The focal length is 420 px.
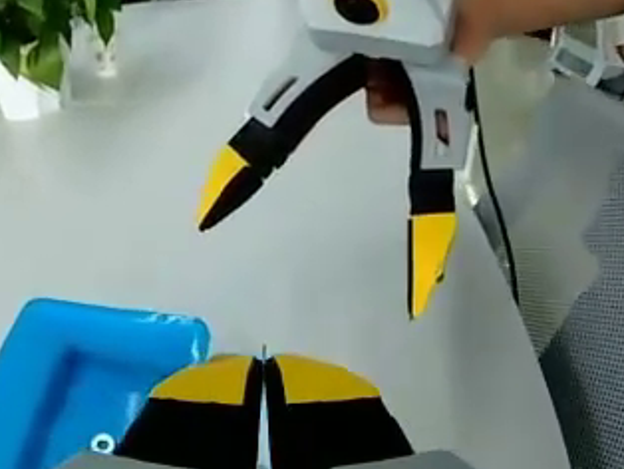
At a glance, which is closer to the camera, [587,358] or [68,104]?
[587,358]

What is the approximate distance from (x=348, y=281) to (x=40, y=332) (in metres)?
0.225

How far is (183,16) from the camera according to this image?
116.5cm

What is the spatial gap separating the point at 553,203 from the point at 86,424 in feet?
1.289

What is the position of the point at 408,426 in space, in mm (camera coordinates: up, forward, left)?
(-117, 231, -60)

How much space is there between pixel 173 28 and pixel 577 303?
1.124m

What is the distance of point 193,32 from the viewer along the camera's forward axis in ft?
3.156

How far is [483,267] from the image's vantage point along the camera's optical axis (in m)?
0.336

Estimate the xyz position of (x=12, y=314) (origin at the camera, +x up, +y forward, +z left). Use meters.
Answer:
(-0.074, 0.268, 0.231)

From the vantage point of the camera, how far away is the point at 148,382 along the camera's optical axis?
0.243 meters

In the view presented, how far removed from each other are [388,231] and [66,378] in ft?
0.936

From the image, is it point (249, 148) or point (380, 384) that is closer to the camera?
point (249, 148)

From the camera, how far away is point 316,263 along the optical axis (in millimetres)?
340

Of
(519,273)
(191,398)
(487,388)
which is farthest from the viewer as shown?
(519,273)

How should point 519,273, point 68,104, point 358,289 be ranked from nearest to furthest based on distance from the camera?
point 358,289 → point 519,273 → point 68,104

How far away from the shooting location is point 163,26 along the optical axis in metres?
1.047

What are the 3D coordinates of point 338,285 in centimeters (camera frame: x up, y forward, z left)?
(-3.9, 32.2, -2.1)

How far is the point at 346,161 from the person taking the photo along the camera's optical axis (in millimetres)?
464

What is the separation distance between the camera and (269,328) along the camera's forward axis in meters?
0.288

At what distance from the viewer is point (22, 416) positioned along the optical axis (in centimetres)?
19.5

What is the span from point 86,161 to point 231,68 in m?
0.371

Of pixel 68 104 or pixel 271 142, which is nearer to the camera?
pixel 271 142

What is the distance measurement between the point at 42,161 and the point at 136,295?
284 mm
